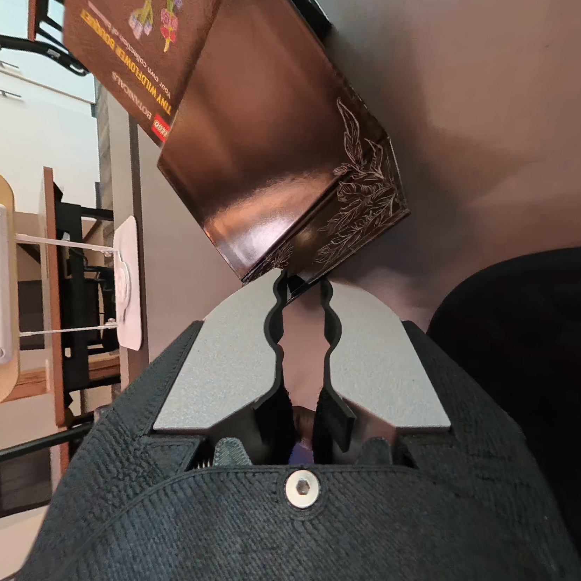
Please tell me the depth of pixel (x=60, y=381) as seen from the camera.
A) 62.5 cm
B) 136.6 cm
B) 136.6 cm
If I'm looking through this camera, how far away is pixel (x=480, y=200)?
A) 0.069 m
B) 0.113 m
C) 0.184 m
B) 0.113 m
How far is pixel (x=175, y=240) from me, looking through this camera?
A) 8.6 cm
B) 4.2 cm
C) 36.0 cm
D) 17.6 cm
C) 36.0 cm
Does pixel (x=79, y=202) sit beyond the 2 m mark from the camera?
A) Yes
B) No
A) Yes
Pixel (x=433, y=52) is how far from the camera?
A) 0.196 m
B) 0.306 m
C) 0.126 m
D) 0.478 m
C) 0.126 m
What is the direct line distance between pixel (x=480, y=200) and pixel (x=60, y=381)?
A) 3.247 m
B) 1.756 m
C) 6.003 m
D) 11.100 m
B) 1.756 m
